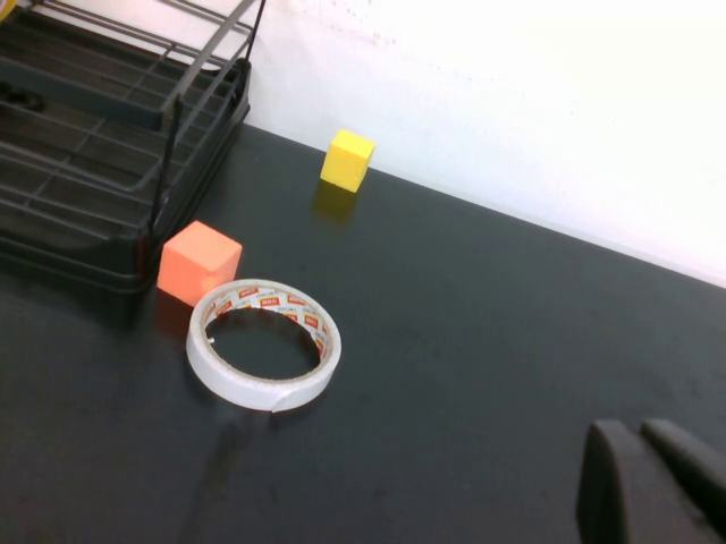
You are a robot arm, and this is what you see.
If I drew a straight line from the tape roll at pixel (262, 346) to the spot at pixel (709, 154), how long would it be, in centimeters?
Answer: 46.1
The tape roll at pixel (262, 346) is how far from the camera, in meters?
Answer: 0.446
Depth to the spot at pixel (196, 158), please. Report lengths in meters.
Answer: 0.526
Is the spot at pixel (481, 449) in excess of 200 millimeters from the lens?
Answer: yes
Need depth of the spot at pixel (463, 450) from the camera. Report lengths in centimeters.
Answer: 43.7
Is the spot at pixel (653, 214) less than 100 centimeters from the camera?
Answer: yes
